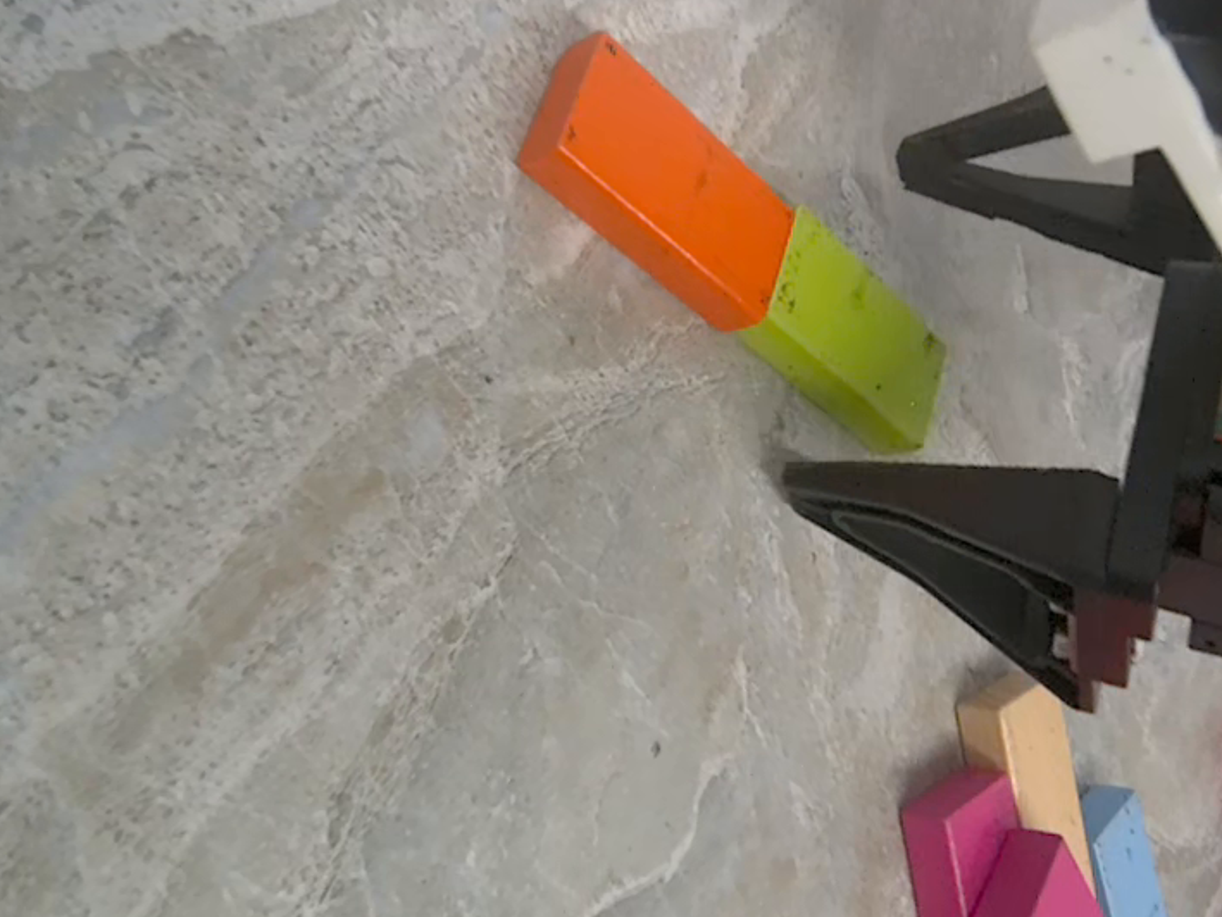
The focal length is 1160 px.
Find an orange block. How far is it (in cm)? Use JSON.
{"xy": [617, 147], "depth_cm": 23.1}
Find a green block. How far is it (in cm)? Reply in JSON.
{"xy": [847, 340], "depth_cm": 27.2}
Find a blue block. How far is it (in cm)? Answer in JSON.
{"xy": [1110, 814], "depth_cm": 33.2}
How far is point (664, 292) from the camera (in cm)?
25.5
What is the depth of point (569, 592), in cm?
22.7
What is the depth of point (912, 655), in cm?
29.9
